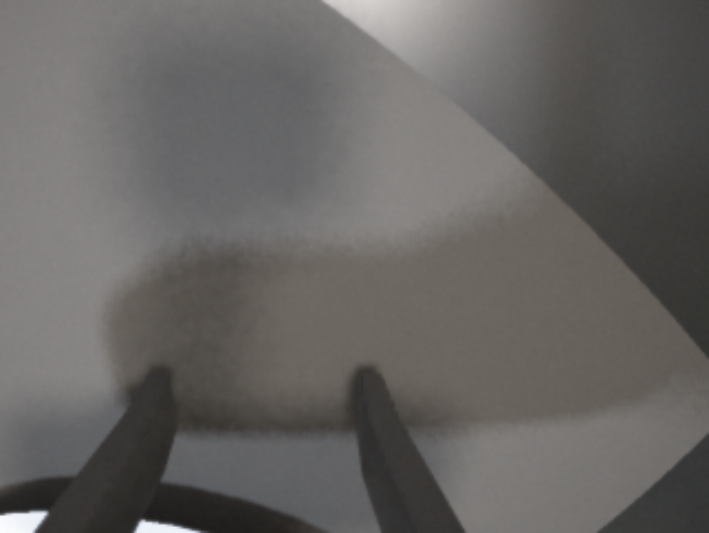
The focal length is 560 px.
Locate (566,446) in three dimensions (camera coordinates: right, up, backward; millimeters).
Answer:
(73, -60, -176)

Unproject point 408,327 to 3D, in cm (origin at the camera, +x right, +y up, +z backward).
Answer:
(1.4, -1.6, -14.9)

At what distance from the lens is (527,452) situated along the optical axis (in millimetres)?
174

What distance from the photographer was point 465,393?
0.527 feet

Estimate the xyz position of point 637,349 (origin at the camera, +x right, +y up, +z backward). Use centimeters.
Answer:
(9.0, -2.5, -16.2)

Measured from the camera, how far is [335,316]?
14.5cm

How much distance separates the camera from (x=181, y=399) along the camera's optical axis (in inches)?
5.98

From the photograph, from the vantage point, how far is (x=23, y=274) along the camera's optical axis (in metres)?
0.131

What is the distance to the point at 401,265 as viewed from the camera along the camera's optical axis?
141mm

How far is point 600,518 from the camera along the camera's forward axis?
7.74 inches

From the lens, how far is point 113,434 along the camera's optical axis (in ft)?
0.380

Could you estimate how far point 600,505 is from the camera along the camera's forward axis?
0.193 meters
